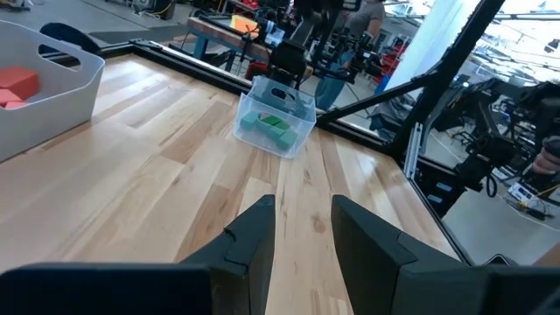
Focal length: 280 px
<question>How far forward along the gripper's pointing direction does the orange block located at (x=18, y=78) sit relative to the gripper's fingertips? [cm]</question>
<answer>About 26.4cm, forward only.</answer>
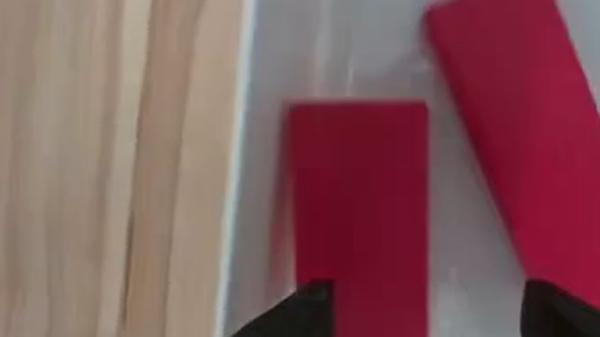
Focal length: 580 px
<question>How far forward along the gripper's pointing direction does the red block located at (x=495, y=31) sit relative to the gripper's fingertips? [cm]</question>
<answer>About 4.1cm, forward only.</answer>
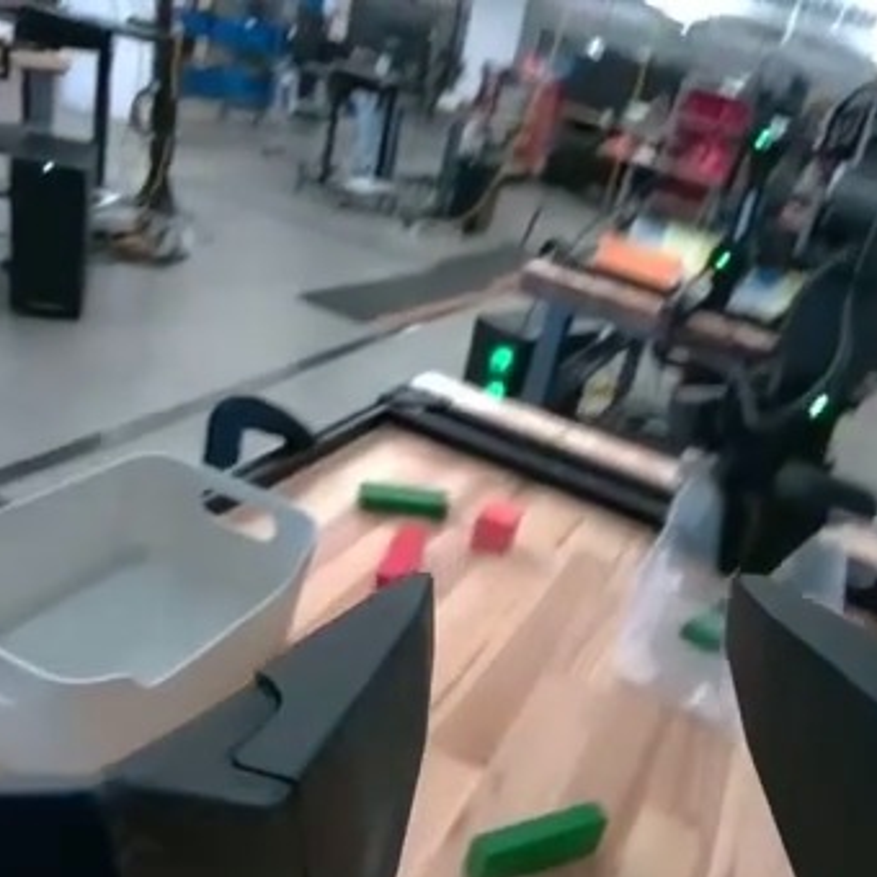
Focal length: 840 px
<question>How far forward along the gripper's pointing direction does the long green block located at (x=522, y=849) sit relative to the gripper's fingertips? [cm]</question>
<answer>About 21.8cm, forward only.</answer>
